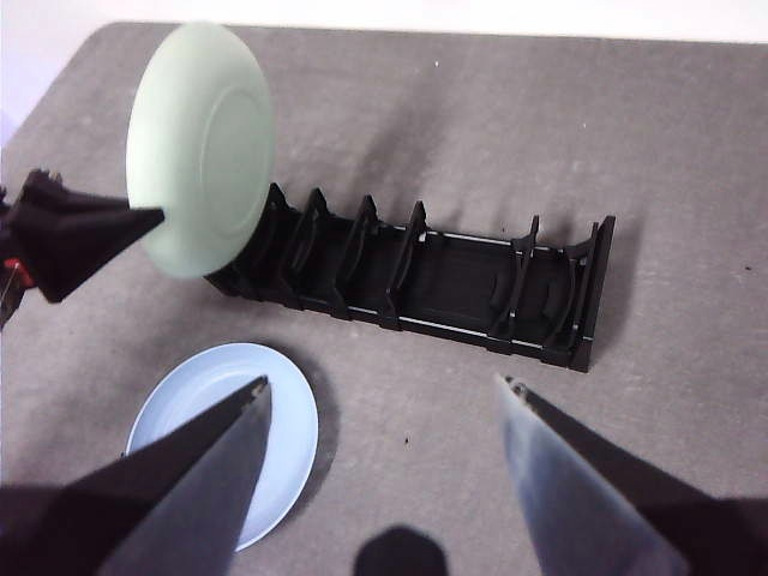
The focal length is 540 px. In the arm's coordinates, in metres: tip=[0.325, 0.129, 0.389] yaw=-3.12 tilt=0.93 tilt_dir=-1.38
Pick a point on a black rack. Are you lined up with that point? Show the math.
Black rack: at (547, 311)
Spot straight below the gripper: (490, 547)
Offset right in the image: about 0.072 m
Offset up in the image: about 0.196 m
Image right, in the arm's axes = (cos(yaw), sin(yaw)) = (cos(-3.12), sin(-3.12)) = (-1.000, -0.022)
Image up, in the arm's axes = (-sin(yaw), cos(yaw)) = (0.022, -1.000)
Move = offset right * image right + offset up * image up = 0.072 * (-1.000, -0.022) + 0.196 * (0.022, -1.000) = (-0.068, -0.198) m
New position = tip + move = (0.325, 0.129) + (-0.068, -0.198) = (0.257, -0.069) m
Distance to move = sqrt((-0.068)^2 + (-0.198)^2) = 0.209 m
Lined up (within 0.02 m)? 0.209 >= 0.02, so no
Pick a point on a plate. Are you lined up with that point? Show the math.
Plate: at (201, 129)
Spot straight below the gripper: (490, 547)
Offset right in the image: about -0.173 m
Offset up in the image: about 0.255 m
Image right, in the arm's axes = (cos(yaw), sin(yaw)) = (cos(-3.12), sin(-3.12)) = (-1.000, -0.022)
Image up, in the arm's axes = (-sin(yaw), cos(yaw)) = (0.022, -1.000)
Move = offset right * image right + offset up * image up = -0.173 * (-1.000, -0.022) + 0.255 * (0.022, -1.000) = (0.179, -0.251) m
New position = tip + move = (0.325, 0.129) + (0.179, -0.251) = (0.504, -0.122) m
Distance to move = sqrt(0.179^2 + (-0.251)^2) = 0.308 m
Lined up (within 0.02 m)? 0.308 >= 0.02, so no
